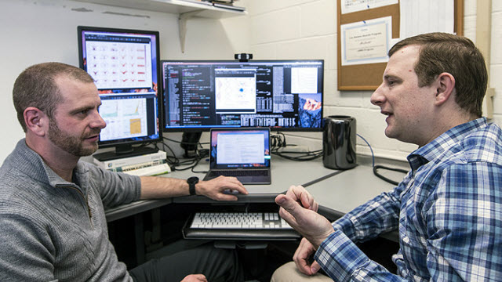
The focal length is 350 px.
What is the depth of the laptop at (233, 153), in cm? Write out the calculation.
Opposite edges: (209, 156), (270, 156)
Actual span ≈ 30.5 cm
Span in pixels = 270 − 209 = 61 px
Distance = focal length × actual span ÷ span in pixels = 350 × 30.5 ÷ 61 = 175.0 cm
